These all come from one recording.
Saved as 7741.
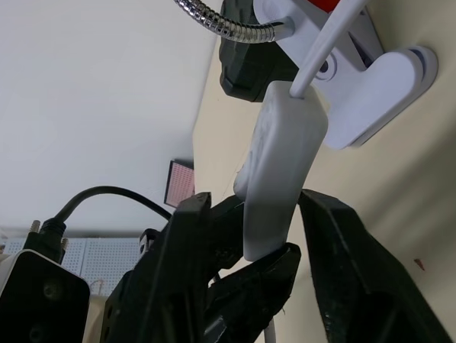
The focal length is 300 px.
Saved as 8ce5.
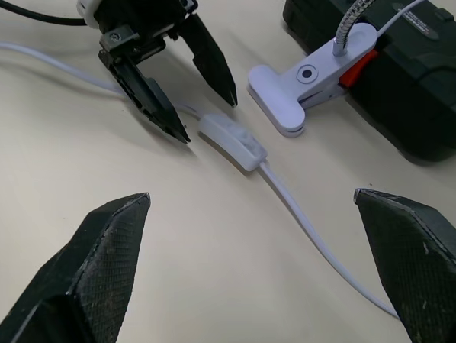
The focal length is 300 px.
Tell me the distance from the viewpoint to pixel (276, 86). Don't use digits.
twenty-eight centimetres
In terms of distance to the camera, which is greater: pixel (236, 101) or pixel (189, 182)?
pixel (236, 101)
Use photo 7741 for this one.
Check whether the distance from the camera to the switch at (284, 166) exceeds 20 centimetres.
no
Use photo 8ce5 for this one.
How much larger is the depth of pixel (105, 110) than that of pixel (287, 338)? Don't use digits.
six centimetres
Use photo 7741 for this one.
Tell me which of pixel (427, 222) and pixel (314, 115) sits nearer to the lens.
pixel (314, 115)
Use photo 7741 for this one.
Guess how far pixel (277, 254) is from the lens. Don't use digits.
nine centimetres
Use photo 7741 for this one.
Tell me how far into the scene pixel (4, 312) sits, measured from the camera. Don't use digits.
ten centimetres
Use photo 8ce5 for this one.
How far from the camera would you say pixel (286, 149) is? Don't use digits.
twenty-seven centimetres
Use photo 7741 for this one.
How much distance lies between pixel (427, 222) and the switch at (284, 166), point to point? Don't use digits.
ten centimetres
